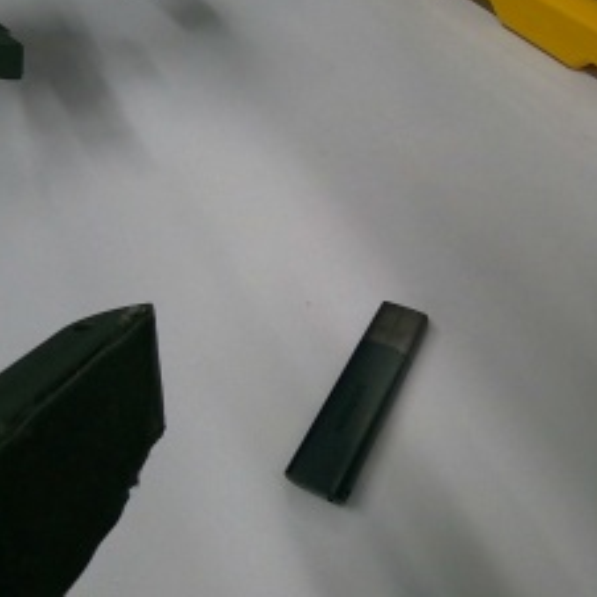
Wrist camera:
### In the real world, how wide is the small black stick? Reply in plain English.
16 mm or so.

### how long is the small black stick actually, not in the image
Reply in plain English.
Probably 61 mm.

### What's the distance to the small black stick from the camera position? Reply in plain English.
Looks like 164 mm.

